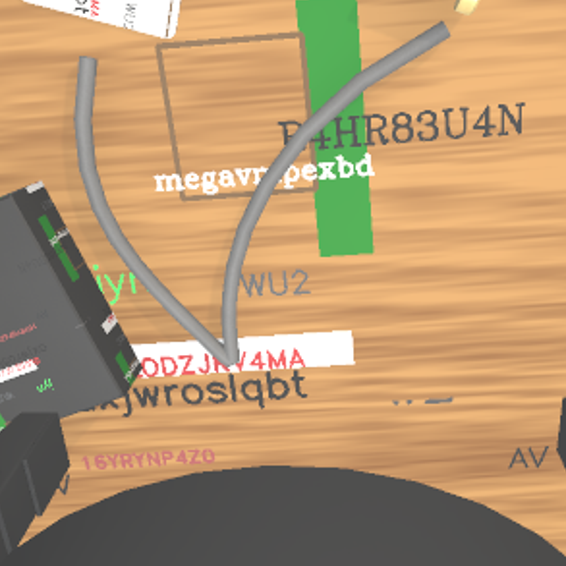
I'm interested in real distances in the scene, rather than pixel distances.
Q1. Compute the norm of the vector from the point at [553, 373] to the point at [31, 180].
A1. 0.217 m

Q2. Quick check: how far is the point at [522, 157] from the point at [512, 248]?
A2. 0.035 m

Q3. So how far away from us is the point at [522, 157] in this picture?
A3. 0.235 m

Q4. What's the distance between the point at [172, 350] and the point at [460, 383]?
A4. 0.119 m

Q5. How far away from the viewer does the point at [172, 350] sit?
A5. 0.277 m

Q6. From the camera, how far is the point at [460, 383]?
A6. 0.269 m

Q7. If I'm looking through this camera, how far away is the point at [553, 373]?
A7. 0.263 m

Q8. Compute the depth of the point at [8, 317] in camera coordinates.
A8. 0.251 m

